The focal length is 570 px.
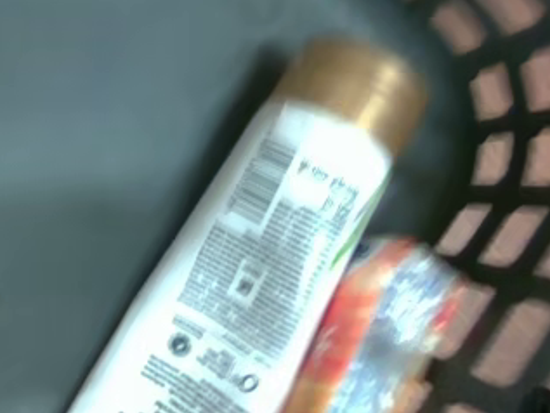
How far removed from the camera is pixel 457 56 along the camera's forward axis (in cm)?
22.6

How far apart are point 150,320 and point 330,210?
0.067 m

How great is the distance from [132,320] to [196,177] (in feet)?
0.193

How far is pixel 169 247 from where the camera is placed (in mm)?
192

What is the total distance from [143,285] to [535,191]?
13.5cm

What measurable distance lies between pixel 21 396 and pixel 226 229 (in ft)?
0.319

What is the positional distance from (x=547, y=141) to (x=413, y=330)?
79 mm

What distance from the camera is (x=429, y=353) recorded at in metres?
0.183

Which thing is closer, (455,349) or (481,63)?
(455,349)

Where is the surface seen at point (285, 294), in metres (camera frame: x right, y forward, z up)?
(0.003, 0.174, -0.027)

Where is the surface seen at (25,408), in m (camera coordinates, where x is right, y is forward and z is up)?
(-0.090, 0.191, -0.073)

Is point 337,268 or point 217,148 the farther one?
point 217,148

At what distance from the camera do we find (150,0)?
20.5cm

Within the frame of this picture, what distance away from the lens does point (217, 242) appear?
0.178 m

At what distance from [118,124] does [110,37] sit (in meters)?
0.031

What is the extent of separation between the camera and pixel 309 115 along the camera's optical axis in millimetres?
181

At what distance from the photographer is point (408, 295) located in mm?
183

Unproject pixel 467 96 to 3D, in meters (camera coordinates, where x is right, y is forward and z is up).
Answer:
(0.074, 0.231, 0.043)

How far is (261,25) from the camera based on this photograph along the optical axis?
21.9 centimetres

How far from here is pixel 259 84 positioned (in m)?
0.219
